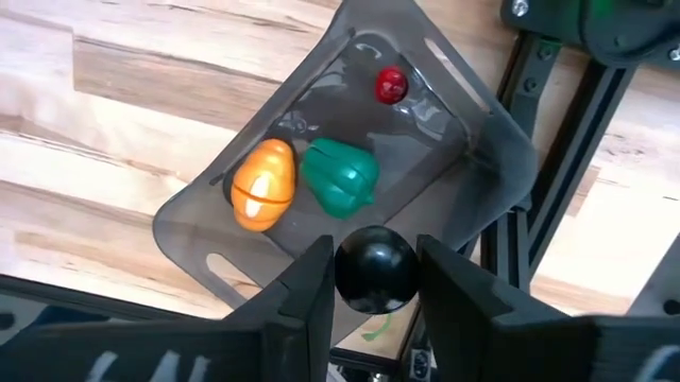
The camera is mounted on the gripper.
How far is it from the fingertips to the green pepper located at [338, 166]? 125 millimetres
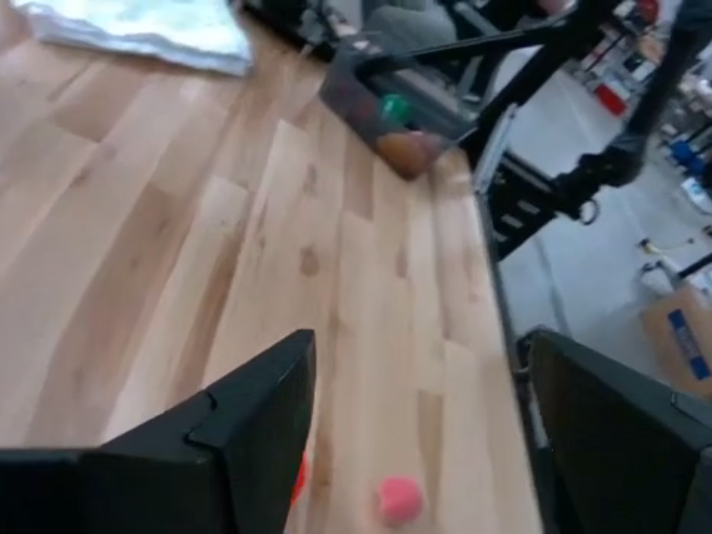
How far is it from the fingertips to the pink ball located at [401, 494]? 285 millimetres
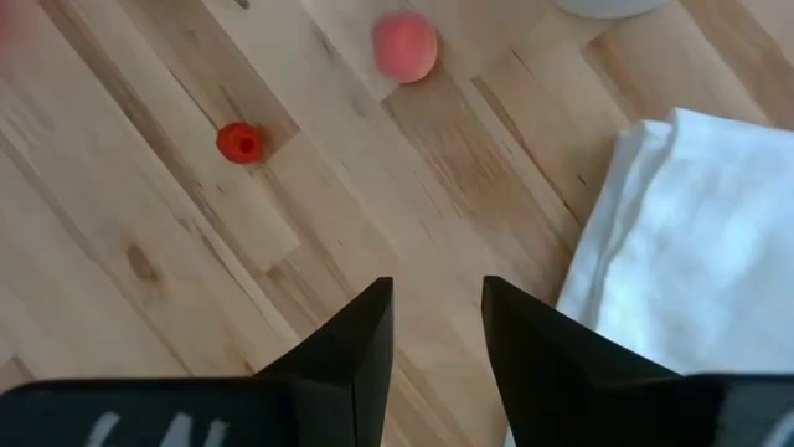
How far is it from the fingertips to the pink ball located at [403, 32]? 126 millimetres
